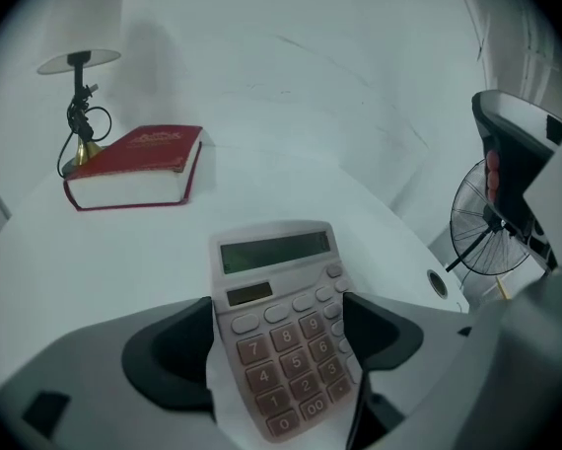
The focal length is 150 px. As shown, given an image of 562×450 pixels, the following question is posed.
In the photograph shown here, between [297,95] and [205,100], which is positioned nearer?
[205,100]

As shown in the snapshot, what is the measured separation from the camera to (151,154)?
0.160 metres

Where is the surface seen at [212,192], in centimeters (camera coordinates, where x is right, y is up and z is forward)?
(-11.0, 5.2, 22.3)

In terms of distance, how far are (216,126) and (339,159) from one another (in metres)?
0.427

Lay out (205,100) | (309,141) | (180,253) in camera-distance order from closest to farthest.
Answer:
(180,253)
(205,100)
(309,141)

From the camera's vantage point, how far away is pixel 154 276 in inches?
4.57

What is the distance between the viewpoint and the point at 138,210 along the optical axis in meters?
0.156

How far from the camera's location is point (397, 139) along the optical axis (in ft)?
1.637

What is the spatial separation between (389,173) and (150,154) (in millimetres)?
871

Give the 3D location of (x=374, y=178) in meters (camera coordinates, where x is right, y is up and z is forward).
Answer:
(0.435, 0.219, 0.617)

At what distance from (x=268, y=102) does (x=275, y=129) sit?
3.07 inches

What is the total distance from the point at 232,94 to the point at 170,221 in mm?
333

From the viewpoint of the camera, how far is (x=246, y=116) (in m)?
0.331

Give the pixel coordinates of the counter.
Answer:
(107, 272)

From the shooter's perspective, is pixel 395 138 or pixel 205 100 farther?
pixel 395 138

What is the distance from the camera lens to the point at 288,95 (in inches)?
12.66

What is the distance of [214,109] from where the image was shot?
0.290 m

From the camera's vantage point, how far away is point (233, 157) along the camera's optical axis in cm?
33.1
